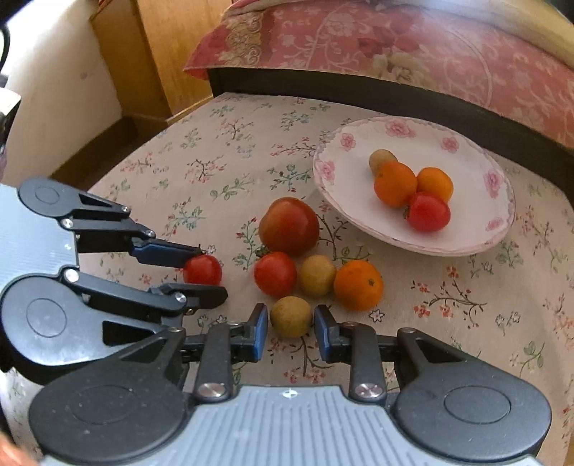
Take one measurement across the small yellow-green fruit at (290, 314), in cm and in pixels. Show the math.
True size ~ 2.6 cm
Endpoints: (289, 296), (293, 338)
Apparent size = sqrt((293 - 289)**2 + (338 - 296)**2) = 42 px
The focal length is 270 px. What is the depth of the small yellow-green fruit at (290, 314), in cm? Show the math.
Distance from the camera = focal length * true size / apparent size = 270 * 2.6 / 42 = 16.7 cm
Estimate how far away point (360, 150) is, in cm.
25.2
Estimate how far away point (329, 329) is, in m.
0.108
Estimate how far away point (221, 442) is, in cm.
3.7
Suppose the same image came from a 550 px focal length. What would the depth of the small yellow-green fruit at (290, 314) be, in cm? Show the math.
Distance from the camera = focal length * true size / apparent size = 550 * 2.6 / 42 = 34.0 cm
